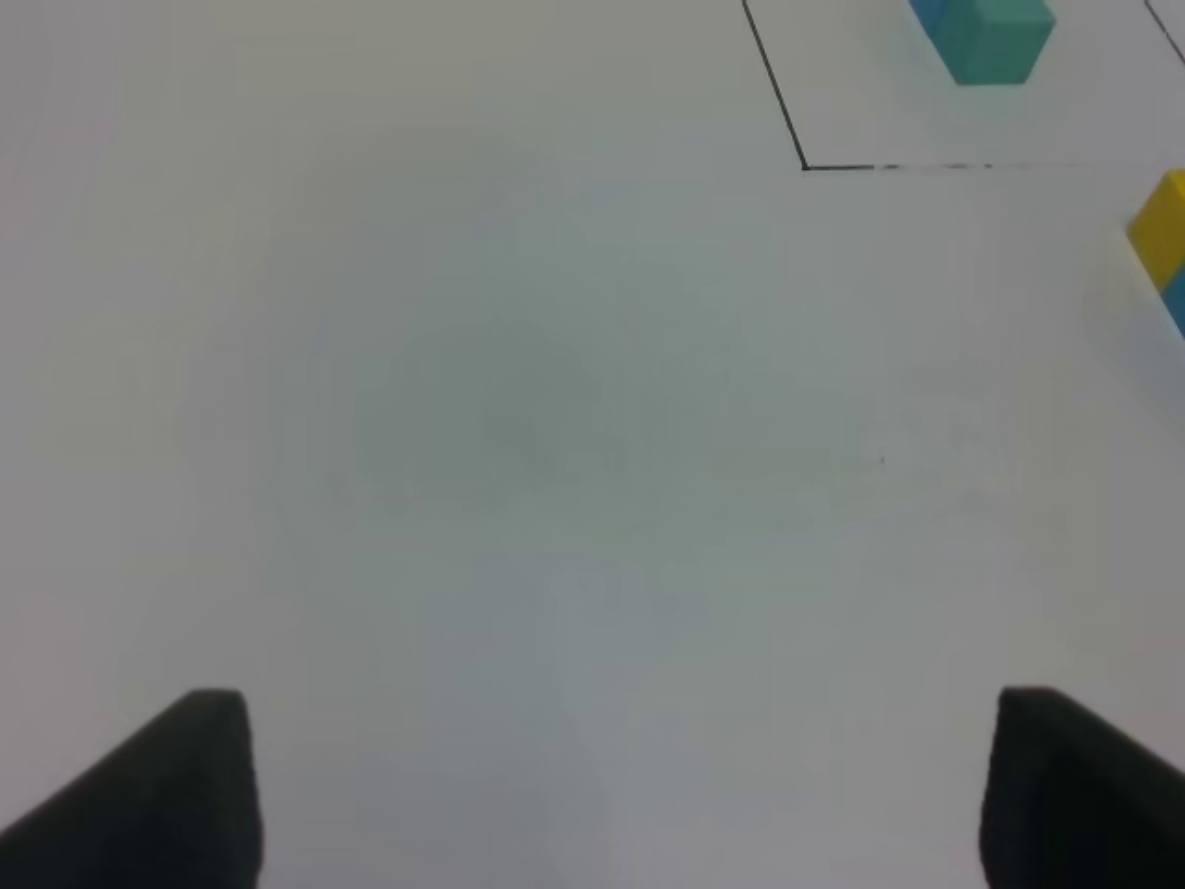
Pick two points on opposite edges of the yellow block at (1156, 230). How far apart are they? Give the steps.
Real size: about 4.3 cm
Edges: (1156, 189), (1156, 286)
Size in the image = 286 - 189 = 97 px
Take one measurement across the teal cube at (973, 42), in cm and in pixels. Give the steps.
Real size: about 5.8 cm
Edges: (934, 42), (1045, 42)
Size in the image = 1045 - 934 = 111 px
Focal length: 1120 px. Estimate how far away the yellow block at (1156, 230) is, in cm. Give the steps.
Depth = focal length * real size / size in the image = 1120 * 4.3 / 97 = 49.6 cm
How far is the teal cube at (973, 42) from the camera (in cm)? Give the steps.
Depth = focal length * real size / size in the image = 1120 * 5.8 / 111 = 58.5 cm
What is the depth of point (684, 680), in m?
0.368
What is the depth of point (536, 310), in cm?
46.1
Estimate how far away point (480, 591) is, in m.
0.381
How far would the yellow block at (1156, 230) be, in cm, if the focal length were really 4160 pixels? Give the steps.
Depth = focal length * real size / size in the image = 4160 * 4.3 / 97 = 184.4 cm
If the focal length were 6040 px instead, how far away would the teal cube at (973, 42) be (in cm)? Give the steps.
Depth = focal length * real size / size in the image = 6040 * 5.8 / 111 = 315.6 cm
